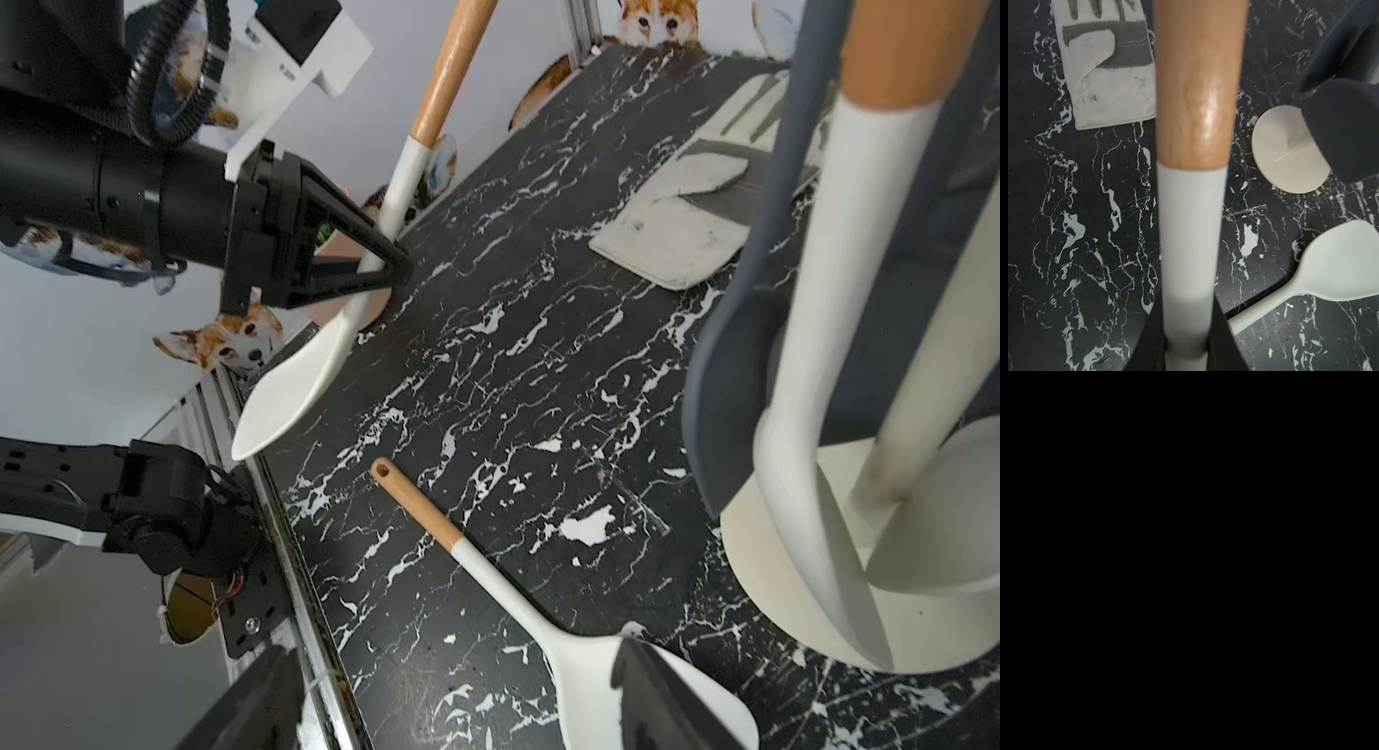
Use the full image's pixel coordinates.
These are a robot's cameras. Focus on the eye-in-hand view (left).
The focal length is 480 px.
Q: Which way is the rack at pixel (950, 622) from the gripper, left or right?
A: right
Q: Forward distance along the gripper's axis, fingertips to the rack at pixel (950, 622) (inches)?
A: 4.5
